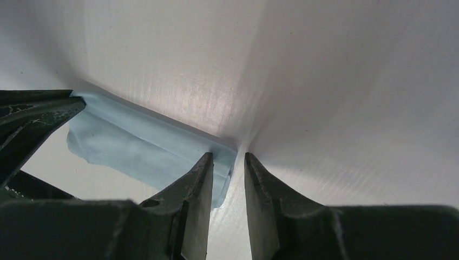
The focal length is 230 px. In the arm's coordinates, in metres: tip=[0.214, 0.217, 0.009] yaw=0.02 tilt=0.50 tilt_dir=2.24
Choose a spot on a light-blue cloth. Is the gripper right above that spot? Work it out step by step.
Light-blue cloth: at (123, 140)
Where the gripper would land: (229, 155)
Gap right in the picture ≈ -0.084 m
Gap up in the picture ≈ -0.004 m
Picture right, in the arm's axes = (cos(yaw), sin(yaw)) = (cos(0.02), sin(0.02)) = (1.000, 0.020)
Picture up, in the arm's axes = (-sin(yaw), cos(yaw)) = (-0.020, 1.000)
Move = gap right * picture right + gap up * picture up = -0.084 * (1.000, 0.020) + (-0.004) * (-0.020, 1.000) = (-0.084, -0.006) m
Target = tip + move = (0.214, 0.217) + (-0.084, -0.006) = (0.130, 0.211) m
Length of the move = sqrt((-0.084)^2 + (-0.006)^2) = 0.084 m
Lined up (within 0.02 m)? 0.084 >= 0.02, so no
